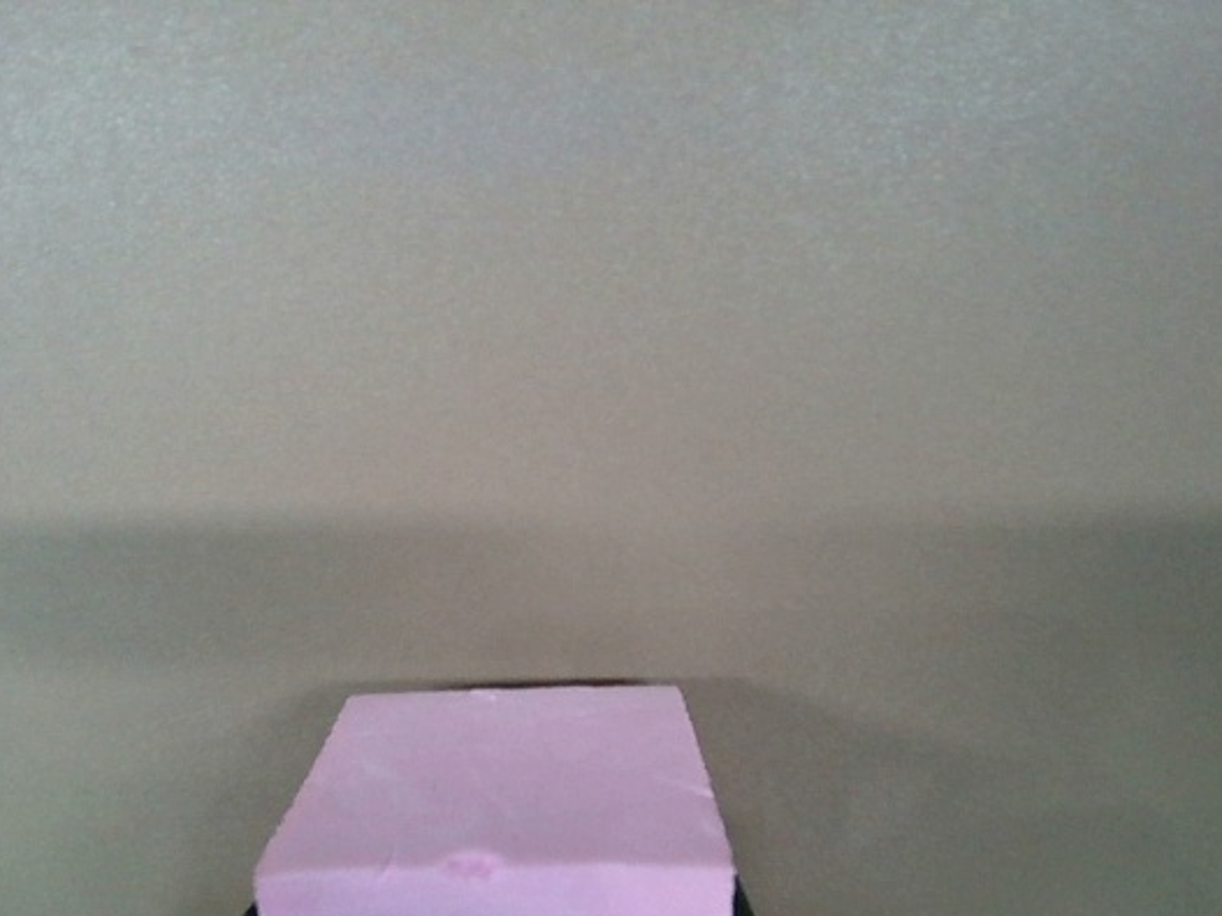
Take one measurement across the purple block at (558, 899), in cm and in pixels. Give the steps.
Physical size ≈ 6.4 cm
Edges: (258, 899), (731, 899)
Apparent size = 731 − 258 = 473 px
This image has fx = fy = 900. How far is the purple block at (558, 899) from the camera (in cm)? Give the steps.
Depth = focal length × physical size ÷ apparent size = 900 × 6.4 ÷ 473 = 12.2 cm
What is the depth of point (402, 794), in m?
0.139
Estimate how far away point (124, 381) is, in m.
0.181
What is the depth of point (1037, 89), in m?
0.156
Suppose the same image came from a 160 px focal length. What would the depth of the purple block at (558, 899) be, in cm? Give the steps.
Depth = focal length × physical size ÷ apparent size = 160 × 6.4 ÷ 473 = 2.2 cm
